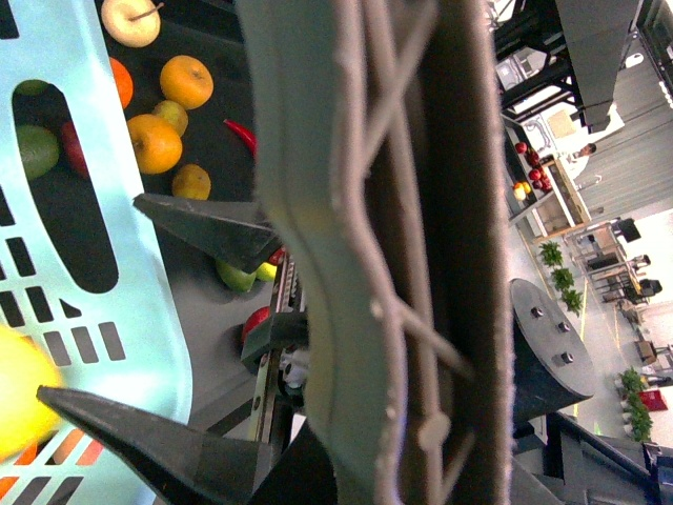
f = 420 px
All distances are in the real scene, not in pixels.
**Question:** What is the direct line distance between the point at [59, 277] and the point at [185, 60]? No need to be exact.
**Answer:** 56 cm

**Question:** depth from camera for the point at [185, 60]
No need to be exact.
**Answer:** 66 cm

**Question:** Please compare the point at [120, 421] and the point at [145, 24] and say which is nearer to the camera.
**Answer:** the point at [120, 421]

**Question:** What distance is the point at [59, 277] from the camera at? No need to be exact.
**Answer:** 21 cm

